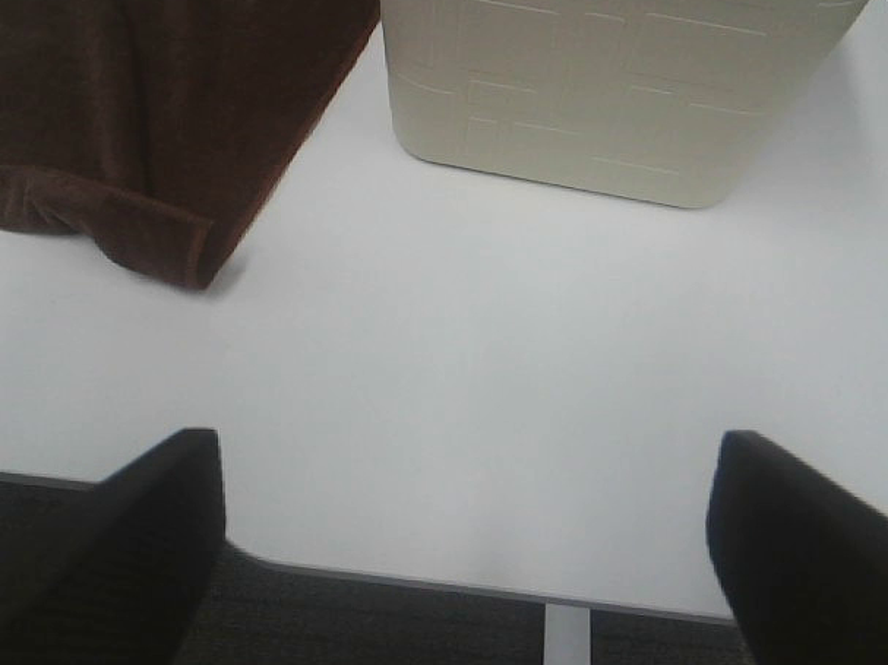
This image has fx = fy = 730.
how far forward must the claw go to be level with the reddish-brown plush towel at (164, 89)
1: 9.2 inches 2: 15.1 inches
2
Give the horizontal offset in the image from the fingertips to the reddish-brown plush towel.
1: right: 7.3 inches 2: left: 7.3 inches
2
According to the camera on the gripper, do we move up or down to point at the reddish-brown plush towel?
1: up 2: down
1
